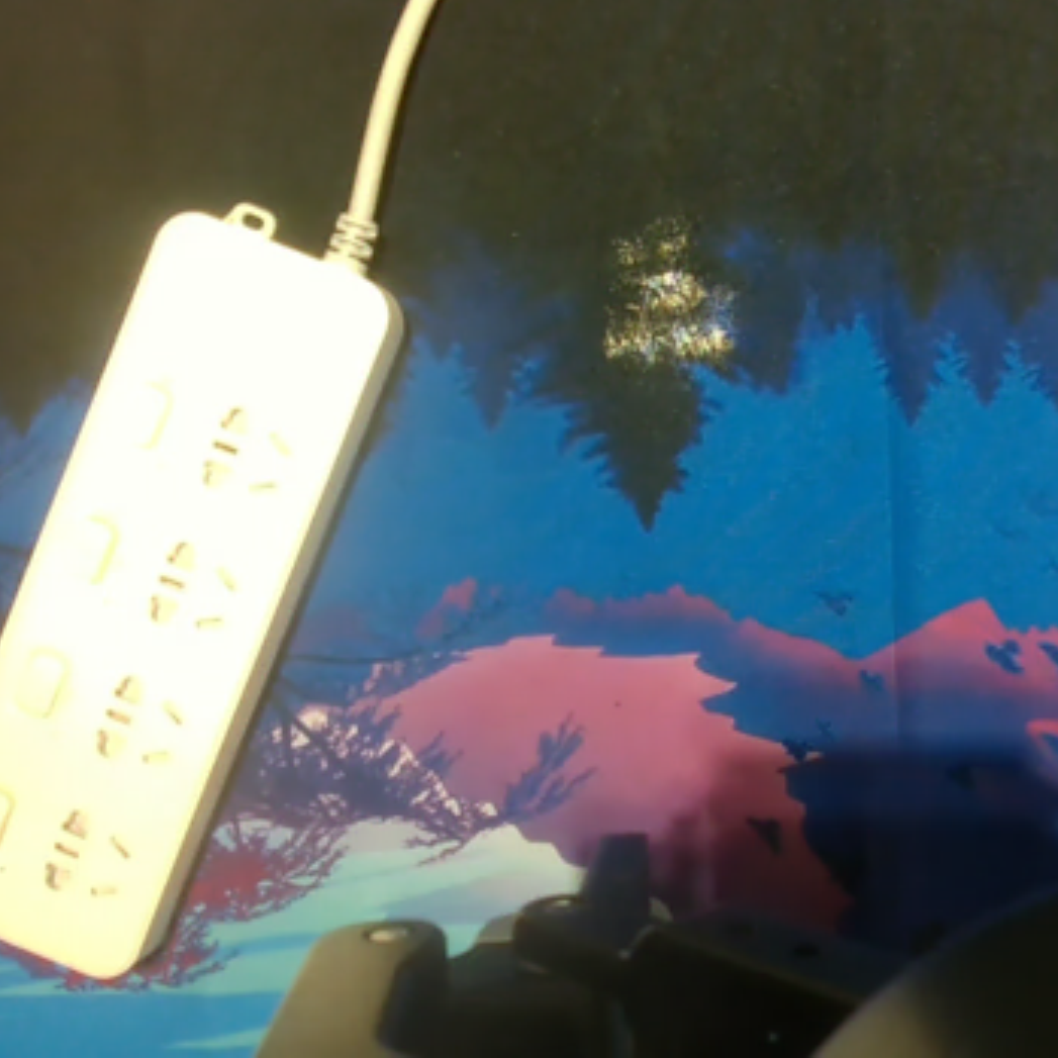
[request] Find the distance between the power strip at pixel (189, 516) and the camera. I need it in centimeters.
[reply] 40 centimeters
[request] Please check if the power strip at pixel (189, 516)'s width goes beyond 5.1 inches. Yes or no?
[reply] no
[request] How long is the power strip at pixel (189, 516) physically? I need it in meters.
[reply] 0.22 meters
